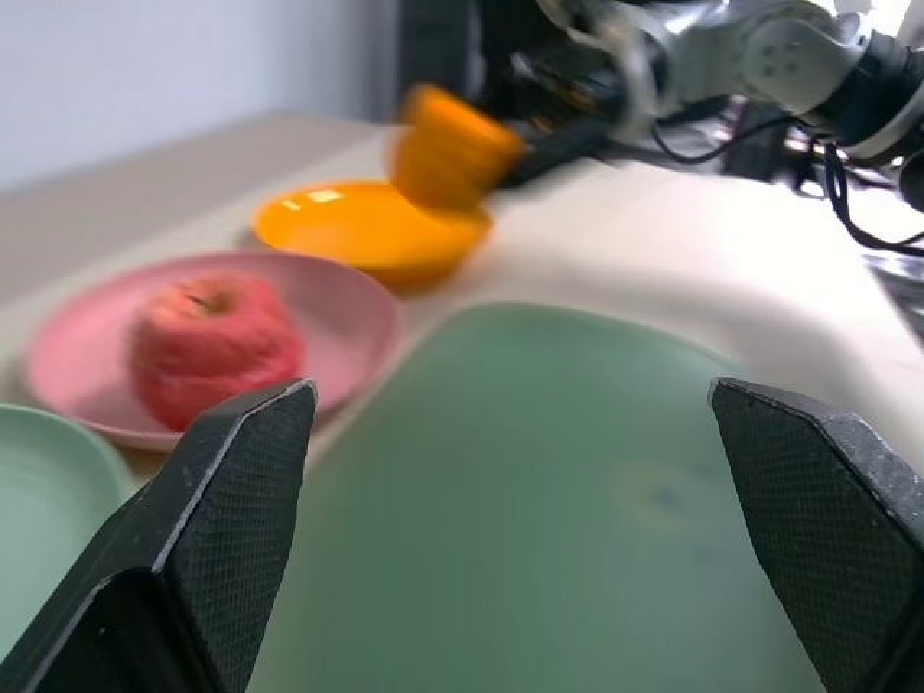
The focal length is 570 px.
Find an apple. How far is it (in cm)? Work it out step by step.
Pixel: (217, 338)
Opposite edges: (132, 379), (284, 306)
Apparent span = √((284 - 132)² + (379 - 306)²) = 169 px
True span ≈ 7.5 cm
Depth = focal length × true span / apparent span = 570 × 7.5 / 169 = 25.3 cm
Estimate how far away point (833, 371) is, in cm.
36.3
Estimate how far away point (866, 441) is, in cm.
7.0
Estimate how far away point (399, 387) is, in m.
0.316
